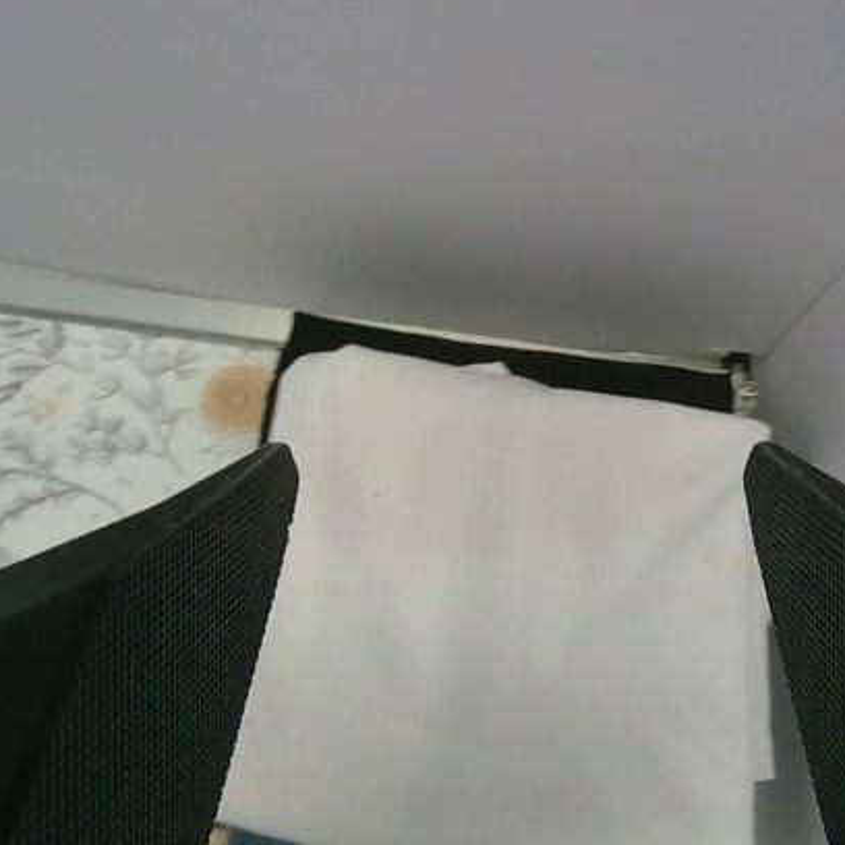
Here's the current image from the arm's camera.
What lateral correction lines the TCP up with the white cloth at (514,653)? [metres]
0.004 meters to the left
How far ahead of the fingertips is the white cloth, measured along the gripper's pointing direction? [metres]
0.039 meters
